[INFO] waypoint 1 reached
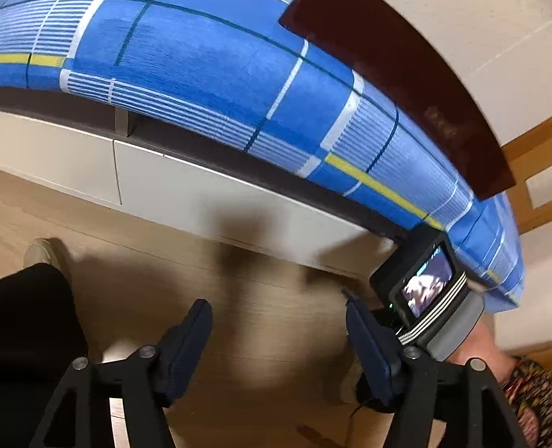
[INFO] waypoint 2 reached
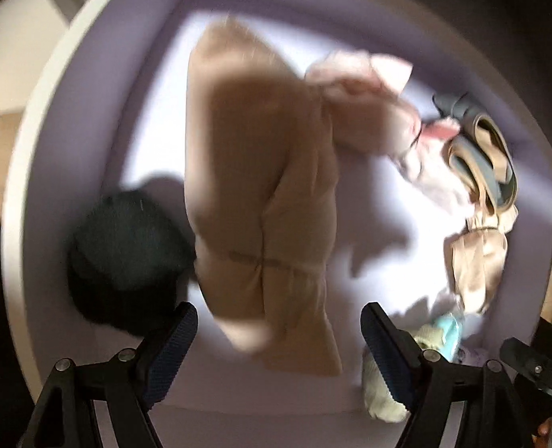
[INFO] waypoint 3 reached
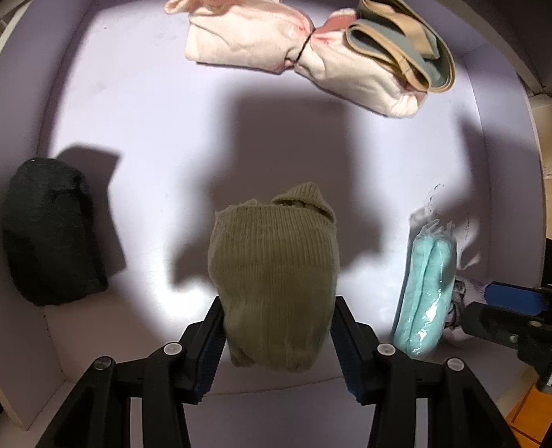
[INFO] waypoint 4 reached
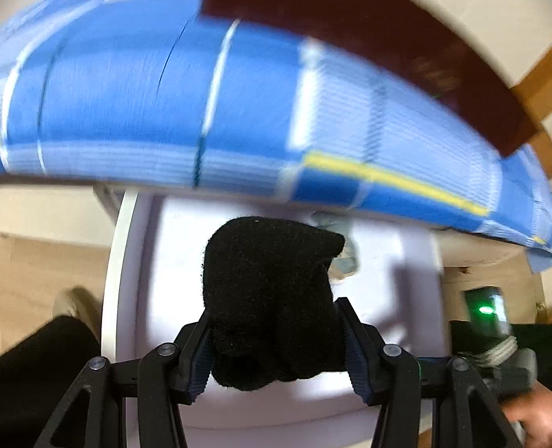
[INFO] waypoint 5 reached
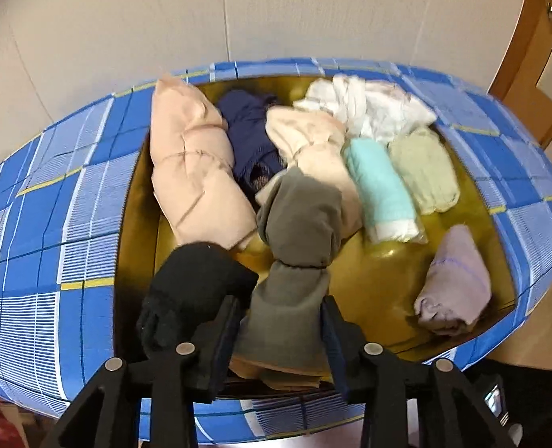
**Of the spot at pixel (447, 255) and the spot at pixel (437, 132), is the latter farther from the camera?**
Yes

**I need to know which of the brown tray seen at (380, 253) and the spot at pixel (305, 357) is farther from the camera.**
The brown tray seen at (380, 253)

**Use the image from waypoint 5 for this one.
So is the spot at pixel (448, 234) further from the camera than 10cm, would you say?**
Yes

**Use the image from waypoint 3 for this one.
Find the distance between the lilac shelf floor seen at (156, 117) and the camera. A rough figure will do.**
About 14cm

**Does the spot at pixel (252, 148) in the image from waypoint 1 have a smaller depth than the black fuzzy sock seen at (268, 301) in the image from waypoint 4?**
No

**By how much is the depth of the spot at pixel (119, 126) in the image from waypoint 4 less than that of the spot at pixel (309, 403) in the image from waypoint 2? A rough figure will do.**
10cm

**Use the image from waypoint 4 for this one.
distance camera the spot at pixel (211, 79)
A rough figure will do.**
About 10cm

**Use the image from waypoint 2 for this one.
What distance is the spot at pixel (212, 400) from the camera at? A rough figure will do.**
About 18cm

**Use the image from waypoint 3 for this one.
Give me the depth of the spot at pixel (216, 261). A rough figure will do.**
About 11cm

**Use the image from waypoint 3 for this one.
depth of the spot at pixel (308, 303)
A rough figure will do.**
About 10cm

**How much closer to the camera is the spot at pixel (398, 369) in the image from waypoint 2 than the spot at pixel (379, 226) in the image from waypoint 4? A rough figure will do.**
36cm

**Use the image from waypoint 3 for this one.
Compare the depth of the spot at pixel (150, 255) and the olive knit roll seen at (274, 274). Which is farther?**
The spot at pixel (150, 255)

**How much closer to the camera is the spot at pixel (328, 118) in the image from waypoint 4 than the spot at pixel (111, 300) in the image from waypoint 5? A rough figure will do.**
4cm

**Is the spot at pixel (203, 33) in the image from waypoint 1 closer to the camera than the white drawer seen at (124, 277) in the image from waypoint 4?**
Yes

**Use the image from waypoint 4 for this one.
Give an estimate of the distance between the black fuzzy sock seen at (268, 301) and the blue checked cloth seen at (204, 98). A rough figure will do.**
About 9cm

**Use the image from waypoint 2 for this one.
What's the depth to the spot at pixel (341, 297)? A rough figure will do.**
About 20cm

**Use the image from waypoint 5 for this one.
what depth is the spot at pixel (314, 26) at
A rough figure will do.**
About 33cm

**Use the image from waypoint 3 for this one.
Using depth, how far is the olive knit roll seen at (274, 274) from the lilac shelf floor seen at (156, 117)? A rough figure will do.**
About 13cm

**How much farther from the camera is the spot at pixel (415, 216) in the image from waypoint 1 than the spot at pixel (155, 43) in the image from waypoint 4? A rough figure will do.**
11cm

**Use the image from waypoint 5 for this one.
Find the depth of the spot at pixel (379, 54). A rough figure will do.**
About 39cm

